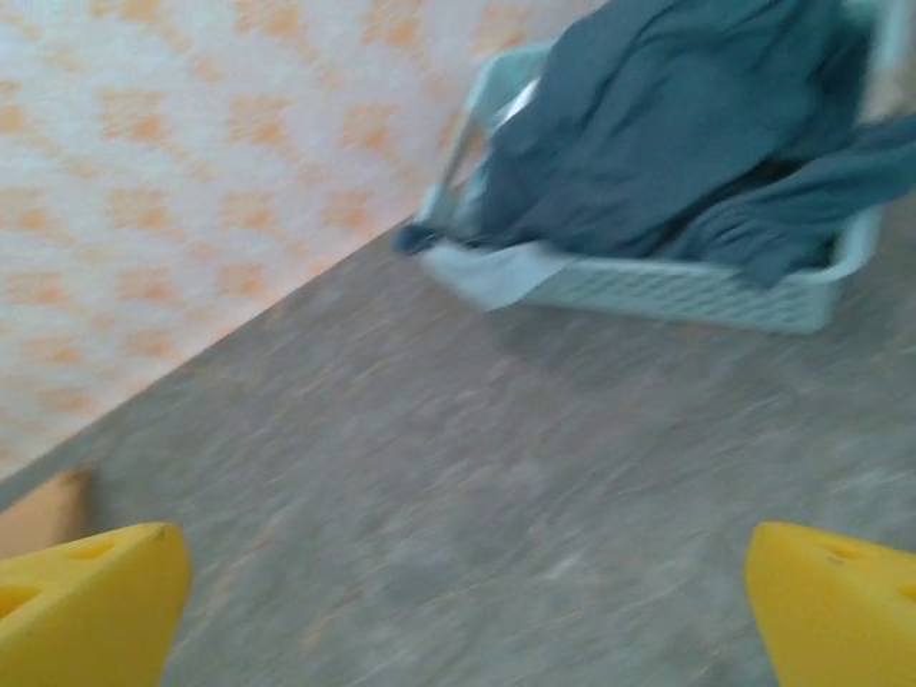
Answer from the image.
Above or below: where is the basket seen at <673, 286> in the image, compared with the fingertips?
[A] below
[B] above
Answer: B
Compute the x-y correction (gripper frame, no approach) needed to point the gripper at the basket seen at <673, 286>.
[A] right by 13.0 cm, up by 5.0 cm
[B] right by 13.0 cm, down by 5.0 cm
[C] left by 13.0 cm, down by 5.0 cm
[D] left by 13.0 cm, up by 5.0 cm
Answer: B
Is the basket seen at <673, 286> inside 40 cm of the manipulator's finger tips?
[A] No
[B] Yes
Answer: B
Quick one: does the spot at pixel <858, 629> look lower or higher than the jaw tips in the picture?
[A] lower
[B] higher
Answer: A
